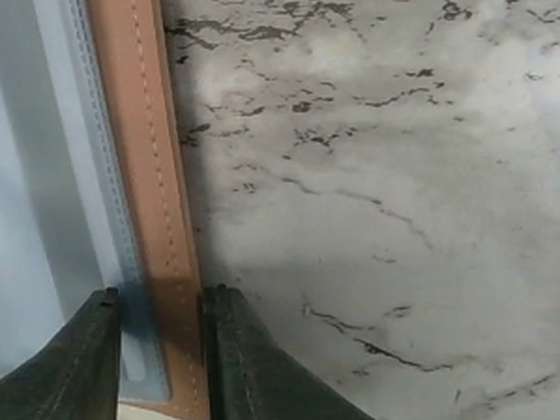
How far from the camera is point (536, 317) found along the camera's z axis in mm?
135

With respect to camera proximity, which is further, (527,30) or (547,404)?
(547,404)

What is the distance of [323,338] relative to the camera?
0.148 metres

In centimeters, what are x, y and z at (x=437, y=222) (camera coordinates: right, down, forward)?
(2.7, 0.2, 13.4)

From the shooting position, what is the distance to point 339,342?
0.484ft

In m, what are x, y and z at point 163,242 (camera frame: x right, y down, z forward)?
(-0.023, 0.006, 0.142)

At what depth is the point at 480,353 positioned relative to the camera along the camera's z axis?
141mm

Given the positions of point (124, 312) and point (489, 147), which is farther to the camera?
point (124, 312)

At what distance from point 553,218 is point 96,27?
3.39 inches

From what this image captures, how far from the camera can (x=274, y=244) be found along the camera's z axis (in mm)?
144

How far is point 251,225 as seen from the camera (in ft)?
0.471

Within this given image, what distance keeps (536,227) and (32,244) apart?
0.318 ft

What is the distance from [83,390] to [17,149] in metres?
0.064

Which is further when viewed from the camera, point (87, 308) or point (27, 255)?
point (27, 255)

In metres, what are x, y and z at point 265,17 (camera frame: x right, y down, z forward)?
(-0.003, -0.033, 0.129)

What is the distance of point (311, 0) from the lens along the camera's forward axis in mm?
126

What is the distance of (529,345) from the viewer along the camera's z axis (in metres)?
0.138

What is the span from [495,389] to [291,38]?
0.075m

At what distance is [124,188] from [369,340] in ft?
0.184

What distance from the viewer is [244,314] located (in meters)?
0.128
